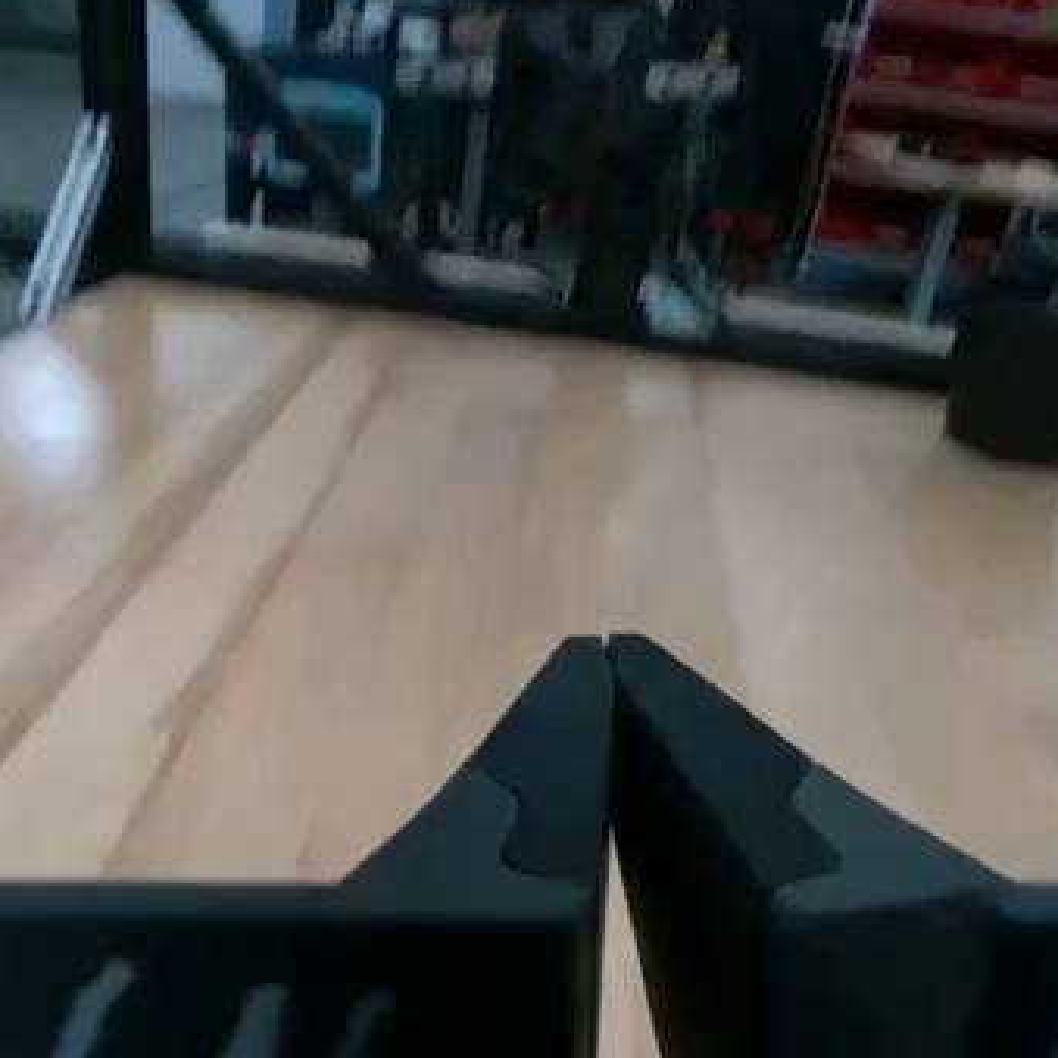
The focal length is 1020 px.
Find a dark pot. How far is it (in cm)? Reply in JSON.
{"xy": [1034, 360], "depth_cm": 56.3}
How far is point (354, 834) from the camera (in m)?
0.29
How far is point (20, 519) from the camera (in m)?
0.41
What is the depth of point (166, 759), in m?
0.30
